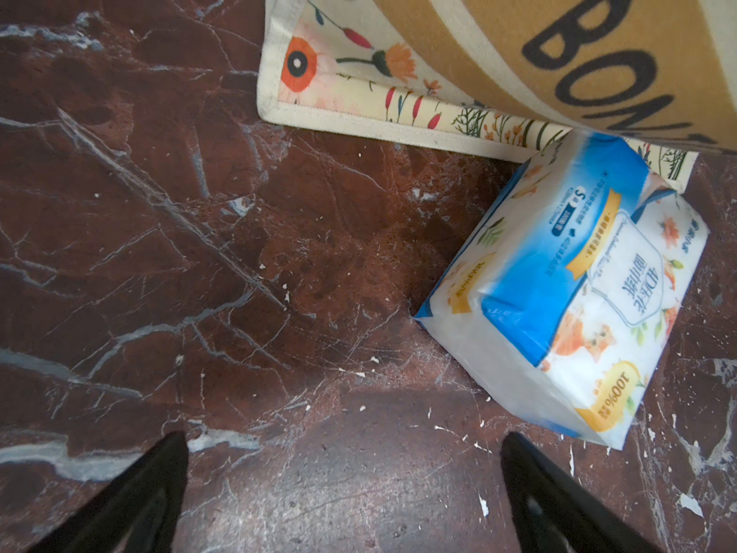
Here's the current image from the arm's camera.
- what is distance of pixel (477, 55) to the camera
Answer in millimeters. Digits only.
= 118
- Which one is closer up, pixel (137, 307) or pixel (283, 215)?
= pixel (137, 307)
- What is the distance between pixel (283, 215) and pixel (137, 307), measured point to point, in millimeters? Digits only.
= 83
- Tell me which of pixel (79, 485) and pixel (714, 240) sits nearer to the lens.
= pixel (79, 485)
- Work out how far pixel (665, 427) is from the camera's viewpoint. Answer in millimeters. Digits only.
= 257
